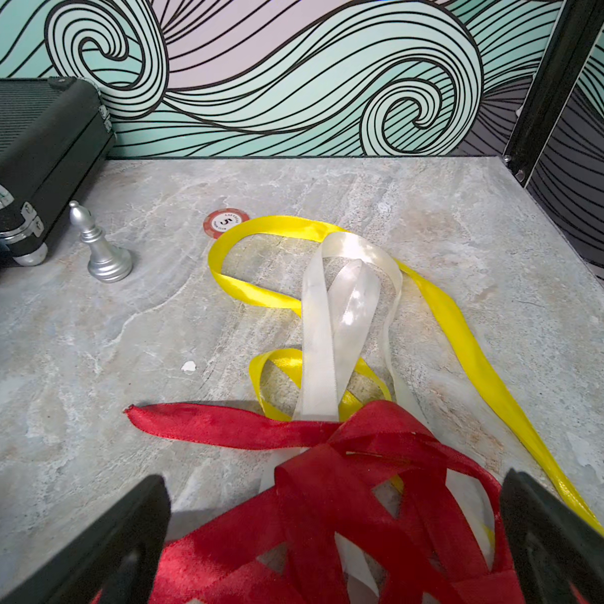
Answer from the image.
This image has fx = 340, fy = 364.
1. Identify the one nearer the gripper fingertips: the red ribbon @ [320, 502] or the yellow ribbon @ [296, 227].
The red ribbon
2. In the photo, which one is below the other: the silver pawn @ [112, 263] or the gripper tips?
The gripper tips
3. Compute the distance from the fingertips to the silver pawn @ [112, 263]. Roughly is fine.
24 centimetres
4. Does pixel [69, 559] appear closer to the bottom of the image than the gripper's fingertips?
Yes
